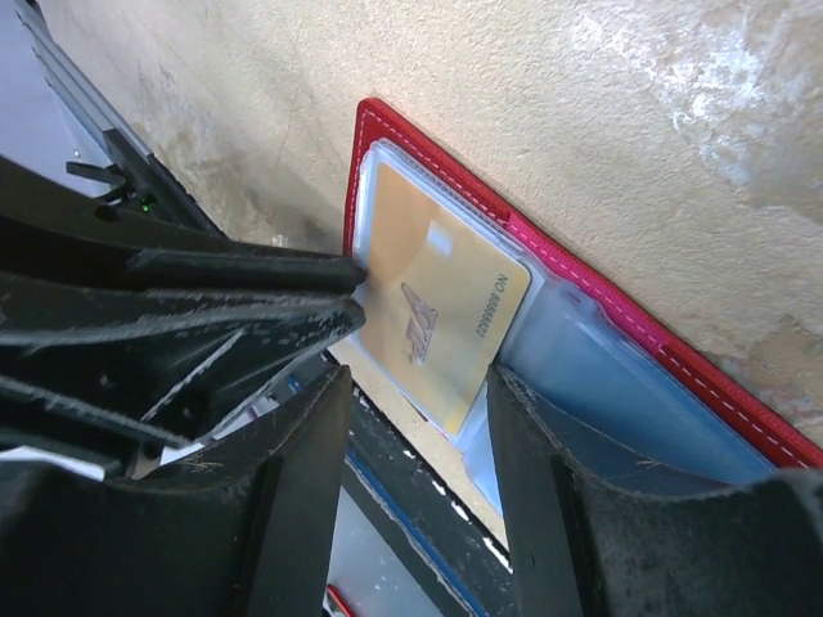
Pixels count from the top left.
Q: What side-to-side motion aligns the claw with the tan-gold credit card near x=444, y=302, in inches?
A: Right: 0.3 in.
Q: What forward distance along the gripper's pointing direction separates the fingertips from the tan-gold credit card near x=444, y=302, in inches?
A: 0.6 in.
